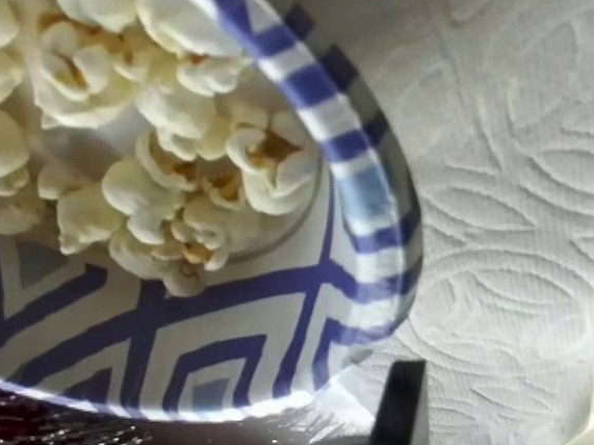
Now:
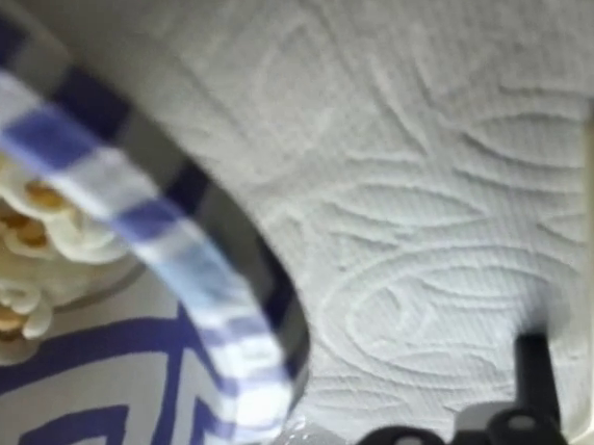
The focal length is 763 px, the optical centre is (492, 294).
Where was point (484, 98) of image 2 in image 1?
[549, 134]
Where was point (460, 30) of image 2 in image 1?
[542, 86]
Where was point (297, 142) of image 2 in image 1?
[414, 150]
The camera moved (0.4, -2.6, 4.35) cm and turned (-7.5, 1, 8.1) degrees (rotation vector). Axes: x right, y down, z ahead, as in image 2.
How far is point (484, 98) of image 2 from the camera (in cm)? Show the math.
Same point in image 1: (549, 134)
Lens distortion: small
Corrected for the turn = (549, 134) rotated by (7.5, -1, -8.1) degrees = (506, 21)
Disparity in y = 21 − 98 = -77 px
Pixels from centre = 21 − 294 = -273 px
Depth = (focal length × move down − pixels from centre × move ahead) ÷ disparity = (763 × (-2.6) − (-273) × 4.35) ÷ (-77) = (-1983.8 − (-1187.55)) ÷ (-77) = -796.25 ÷ (-77) = 10.3 cm
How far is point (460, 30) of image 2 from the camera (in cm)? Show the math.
Same point in image 1: (542, 86)
Lens distortion: small
Corrected for the turn = (542, 86) rotated by (7.5, -1, -8.1) degrees = (492, -30)
Disparity in y = -30 − 30 = -60 px
Pixels from centre = -30 − 294 = -324 px
Depth = (focal length × move down − pixels from centre × move ahead) ÷ disparity = (763 × (-2.6) − (-324) × 4.35) ÷ (-60) = (-1983.8 − (-1409.4)) ÷ (-60) = -574.4 ÷ (-60) = 9.6 cm
